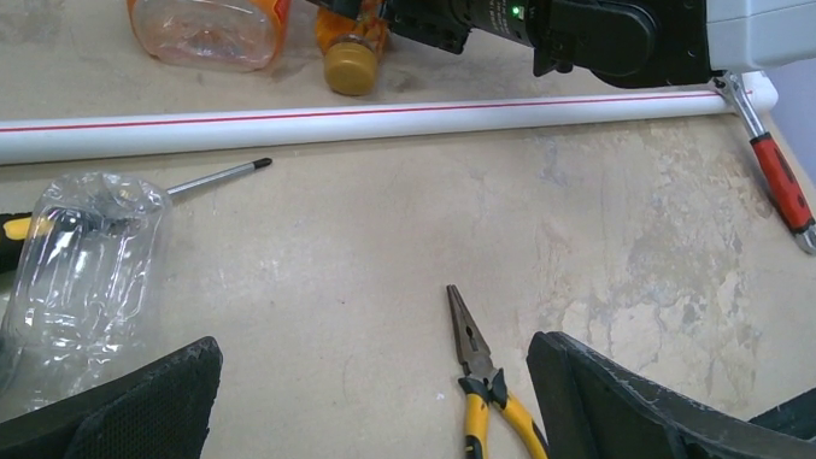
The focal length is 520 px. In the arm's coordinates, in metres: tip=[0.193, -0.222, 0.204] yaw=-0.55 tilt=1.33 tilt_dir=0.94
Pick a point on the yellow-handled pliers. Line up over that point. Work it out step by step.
Yellow-handled pliers: pixel (483, 384)
Going straight down, the gripper lands at: (297, 436)
Error right in the picture ≈ 0.119 m
Error up in the picture ≈ 0.037 m
Picture right, in the arm's axes = (cos(yaw), sin(yaw)) = (cos(-0.55), sin(-0.55)) = (0.853, -0.523)
Picture up, in the arm's axes = (-sin(yaw), cos(yaw)) = (0.523, 0.853)
Move = error right · picture right + error up · picture up = 0.119 · (0.853, -0.523) + 0.037 · (0.523, 0.853) = (0.121, -0.031) m
Goal = tip + move = (0.193, -0.222) + (0.121, -0.031) = (0.314, -0.253) m
Distance to move = √(0.121² + (-0.031)²) = 0.125 m
Lined up before moving (within 0.02 m)? 0.125 ≥ 0.02, so no
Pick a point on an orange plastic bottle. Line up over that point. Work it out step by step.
Orange plastic bottle: pixel (352, 39)
Going straight down, the gripper lands at: (297, 436)
Error right in the picture ≈ 0.006 m
Error up in the picture ≈ 0.278 m
Picture right, in the arm's axes = (cos(yaw), sin(yaw)) = (cos(-0.55), sin(-0.55)) = (0.853, -0.523)
Picture up, in the arm's axes = (-sin(yaw), cos(yaw)) = (0.523, 0.853)
Move = error right · picture right + error up · picture up = 0.006 · (0.853, -0.523) + 0.278 · (0.523, 0.853) = (0.151, 0.234) m
Goal = tip + move = (0.193, -0.222) + (0.151, 0.234) = (0.344, 0.012) m
Distance to move = √(0.151² + 0.234²) = 0.278 m
Lined up before moving (within 0.02 m)? 0.278 ≥ 0.02, so no
